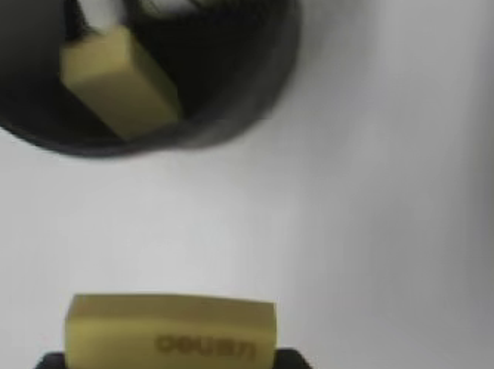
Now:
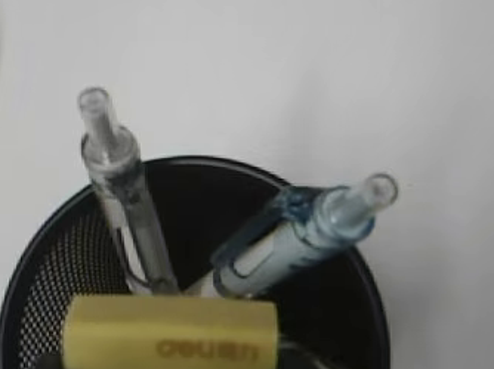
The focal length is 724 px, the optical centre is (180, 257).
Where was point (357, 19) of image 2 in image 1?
out of view
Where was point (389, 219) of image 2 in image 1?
out of view
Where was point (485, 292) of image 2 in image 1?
out of view
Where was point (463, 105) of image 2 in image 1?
out of view
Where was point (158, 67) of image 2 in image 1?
out of view
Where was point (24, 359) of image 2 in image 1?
out of view
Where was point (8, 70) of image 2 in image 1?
out of view
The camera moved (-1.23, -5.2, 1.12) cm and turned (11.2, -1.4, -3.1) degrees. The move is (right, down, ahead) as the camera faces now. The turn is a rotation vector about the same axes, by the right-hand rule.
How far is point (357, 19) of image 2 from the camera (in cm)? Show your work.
In image 1: out of view, so can't triangulate
Depth by eye: about 23.2 cm
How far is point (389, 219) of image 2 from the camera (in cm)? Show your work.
In image 1: out of view, so can't triangulate
Depth by eye: about 22.8 cm
